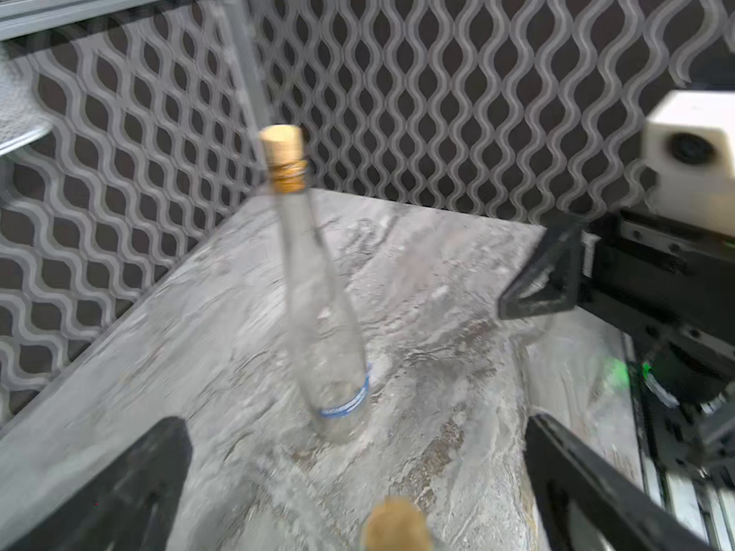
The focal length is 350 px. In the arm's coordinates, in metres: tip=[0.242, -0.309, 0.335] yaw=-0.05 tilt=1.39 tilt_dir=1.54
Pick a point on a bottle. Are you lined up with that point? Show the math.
Bottle: pixel (323, 330)
Where the gripper would land if lowered vertically: (374, 508)
Error right in the picture ≈ -0.046 m
Error up in the picture ≈ 0.150 m
Picture right, in the arm's axes = (cos(yaw), sin(yaw)) = (cos(-0.05), sin(-0.05)) = (0.999, -0.050)
Picture up, in the arm's axes = (-sin(yaw), cos(yaw)) = (0.050, 0.999)
Move = error right × picture right + error up × picture up = -0.046 × (0.999, -0.050) + 0.150 × (0.050, 0.999) = (-0.038, 0.152) m
New position = tip + move = (0.242, -0.309) + (-0.038, 0.152) = (0.204, -0.157) m
Length of the move = √((-0.038)² + 0.152²) = 0.157 m
Lined up (within 0.02 m)? 0.157 ≥ 0.02, so no
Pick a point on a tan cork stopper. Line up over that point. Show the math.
Tan cork stopper: pixel (397, 537)
Where the gripper would land if lowered vertically: (374, 508)
Error right in the picture ≈ 0.007 m
Error up in the picture ≈ -0.008 m
Picture right, in the arm's axes = (cos(yaw), sin(yaw)) = (cos(-0.05), sin(-0.05)) = (0.999, -0.050)
Picture up, in the arm's axes = (-sin(yaw), cos(yaw)) = (0.050, 0.999)
Move = error right × picture right + error up × picture up = 0.007 × (0.999, -0.050) + (-0.008) × (0.050, 0.999) = (0.007, -0.008) m
New position = tip + move = (0.242, -0.309) + (0.007, -0.008) = (0.249, -0.317) m
Length of the move = √(0.007² + (-0.008)²) = 0.011 m
Lined up before moving (within 0.02 m)? 0.011 < 0.02, so yes
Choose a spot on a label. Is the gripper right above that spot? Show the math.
Label: pixel (344, 409)
Where the gripper would land if lowered vertically: (374, 508)
Error right in the picture ≈ -0.040 m
Error up in the picture ≈ 0.140 m
Picture right, in the arm's axes = (cos(yaw), sin(yaw)) = (cos(-0.05), sin(-0.05)) = (0.999, -0.050)
Picture up, in the arm's axes = (-sin(yaw), cos(yaw)) = (0.050, 0.999)
Move = error right × picture right + error up × picture up = -0.040 × (0.999, -0.050) + 0.140 × (0.050, 0.999) = (-0.033, 0.142) m
New position = tip + move = (0.242, -0.309) + (-0.033, 0.142) = (0.209, -0.167) m
Length of the move = √((-0.033)² + 0.142²) = 0.146 m
Lined up (within 0.02 m)? 0.146 ≥ 0.02, so no
